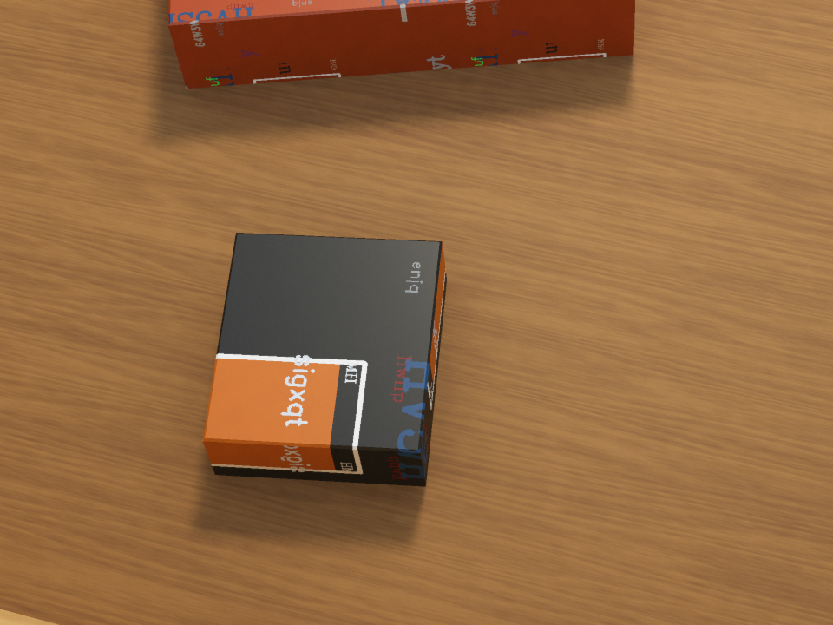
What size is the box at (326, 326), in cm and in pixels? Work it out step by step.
Physical span ≈ 8.5 cm
Edge pixels: (318, 480), (331, 237)
Apparent span = √((331 − 318)² + (480 − 237)²) = 243 px
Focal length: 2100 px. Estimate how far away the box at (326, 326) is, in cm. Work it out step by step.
Distance = focal length × physical span ÷ apparent span = 2100 × 8.5 ÷ 243 = 73.5 cm
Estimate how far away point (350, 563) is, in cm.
69.6
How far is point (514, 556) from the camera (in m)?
0.69
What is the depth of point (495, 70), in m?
0.79
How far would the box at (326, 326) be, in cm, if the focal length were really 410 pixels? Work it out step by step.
Distance = focal length × physical span ÷ apparent span = 410 × 8.5 ÷ 243 = 14.3 cm
